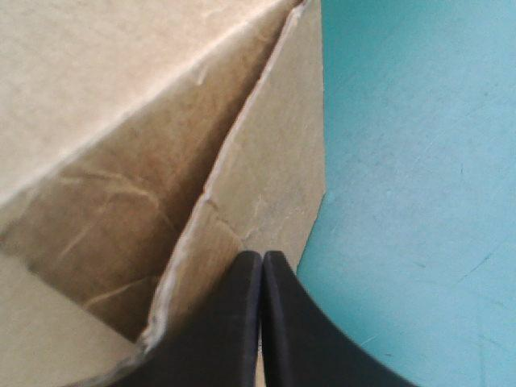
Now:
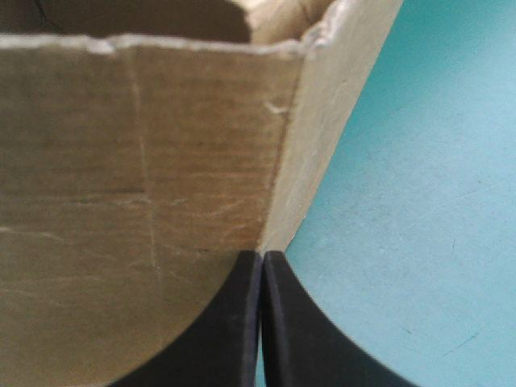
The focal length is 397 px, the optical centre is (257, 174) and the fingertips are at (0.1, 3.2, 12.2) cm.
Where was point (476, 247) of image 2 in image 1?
[485, 167]
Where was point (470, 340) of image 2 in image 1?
[484, 262]
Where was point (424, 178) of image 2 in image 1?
[425, 106]
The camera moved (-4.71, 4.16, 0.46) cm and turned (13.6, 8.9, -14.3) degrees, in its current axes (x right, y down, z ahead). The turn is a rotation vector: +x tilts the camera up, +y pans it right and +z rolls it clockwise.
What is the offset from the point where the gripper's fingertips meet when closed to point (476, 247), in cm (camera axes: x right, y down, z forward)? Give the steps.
Match in image 1: (485, 167)
Lens distortion: small
With the camera's turn undone = (485, 167) rotated by (-13.6, -8.9, 14.3) degrees = (400, 307)
Shift in x = 400 - 476 = -76 px
Pixels from centre = 400 - 257 = 143 px
Depth = (focal length × move right - pixels from centre × move ahead) / shift = (397 × (-4.71) - 143 × 0.46) / (-76) = (-1869.87 - 65.78) / (-76) = -1935.65 / (-76) = 25.5 cm
Right of the camera ≈ 13.9 cm
Down from the camera ≈ 4.6 cm
Offset = (right, down, depth) - fingertips = (13.9, 4.6, 25.5) - (0.1, 3.2, 12.2) = (13.8, 1.4, 13.3) cm
Between the fingers? no
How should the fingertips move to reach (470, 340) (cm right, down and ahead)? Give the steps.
Match in image 1: (484, 262)
Lens distortion: small
With the camera's turn undone = (484, 262) rotated by (-13.6, -8.9, 14.3) degrees = (386, 407)
Shift in x = 386 - 470 = -84 px
Pixels from centre = 386 - 257 = 129 px
Depth = (focal length × move right - pixels from centre × move ahead) / shift = (397 × (-4.71) - 129 × 0.46) / (-84) = (-1869.87 - 59.34) / (-84) = -1929.21 / (-84) = 23.0 cm
Right of the camera ≈ 12.2 cm
Down from the camera ≈ 9.5 cm
Offset = (right, down, depth) - fingertips = (12.2, 9.5, 23.0) - (0.1, 3.2, 12.2) = (12.1, 6.3, 10.8) cm
Between the fingers? no
